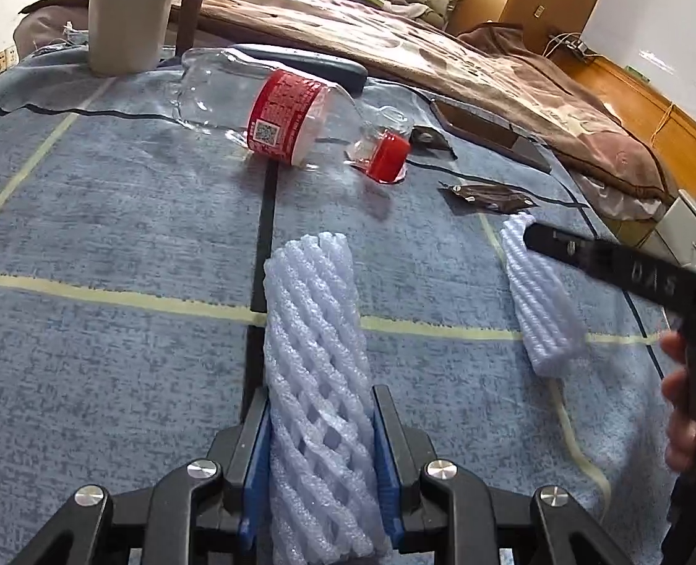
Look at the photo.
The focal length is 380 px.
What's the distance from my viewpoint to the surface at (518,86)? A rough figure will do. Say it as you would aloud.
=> One hundred twenty-nine centimetres
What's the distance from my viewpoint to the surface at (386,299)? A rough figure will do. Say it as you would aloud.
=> Eighteen centimetres
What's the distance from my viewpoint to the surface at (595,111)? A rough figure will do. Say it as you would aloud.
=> One hundred fourteen centimetres
